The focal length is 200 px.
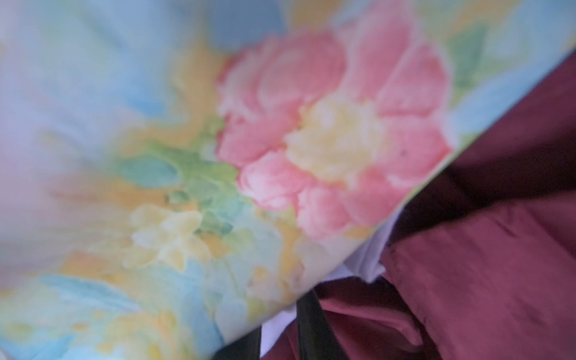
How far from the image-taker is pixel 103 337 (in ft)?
0.23

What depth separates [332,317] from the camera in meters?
0.12

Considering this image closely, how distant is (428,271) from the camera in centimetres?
7.7

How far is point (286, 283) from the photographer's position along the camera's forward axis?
60mm

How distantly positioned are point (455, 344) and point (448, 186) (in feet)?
0.21

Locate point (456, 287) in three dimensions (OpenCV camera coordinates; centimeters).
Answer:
(6.6, 4.0, 7.6)

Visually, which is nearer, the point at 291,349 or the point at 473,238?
the point at 473,238

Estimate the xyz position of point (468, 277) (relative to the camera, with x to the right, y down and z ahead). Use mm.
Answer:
(67, 35, 73)

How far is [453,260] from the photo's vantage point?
0.236 ft

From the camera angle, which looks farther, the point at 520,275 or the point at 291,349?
the point at 291,349

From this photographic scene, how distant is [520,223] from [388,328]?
91 mm

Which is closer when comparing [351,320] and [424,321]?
[424,321]

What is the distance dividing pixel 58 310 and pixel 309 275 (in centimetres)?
8.0

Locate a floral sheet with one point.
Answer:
(218, 156)

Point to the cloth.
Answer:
[276,327]

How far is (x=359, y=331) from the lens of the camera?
117 mm

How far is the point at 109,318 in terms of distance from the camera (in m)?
0.07

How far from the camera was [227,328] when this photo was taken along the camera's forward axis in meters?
0.07

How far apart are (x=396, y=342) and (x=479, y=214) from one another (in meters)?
0.10
